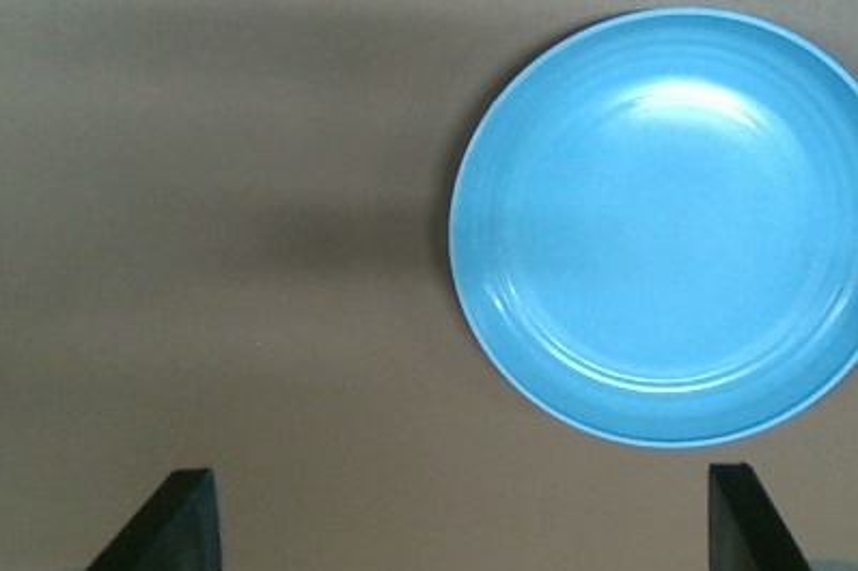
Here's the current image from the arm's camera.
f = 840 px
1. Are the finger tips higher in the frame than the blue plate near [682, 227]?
No.
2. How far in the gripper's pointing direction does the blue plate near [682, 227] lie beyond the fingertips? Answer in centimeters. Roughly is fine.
Approx. 21 cm.
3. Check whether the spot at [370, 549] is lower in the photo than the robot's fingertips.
Yes.
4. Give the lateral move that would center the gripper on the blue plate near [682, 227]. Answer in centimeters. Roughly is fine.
Right 9 cm.
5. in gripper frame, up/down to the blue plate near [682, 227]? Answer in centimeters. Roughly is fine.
Up 1 cm.
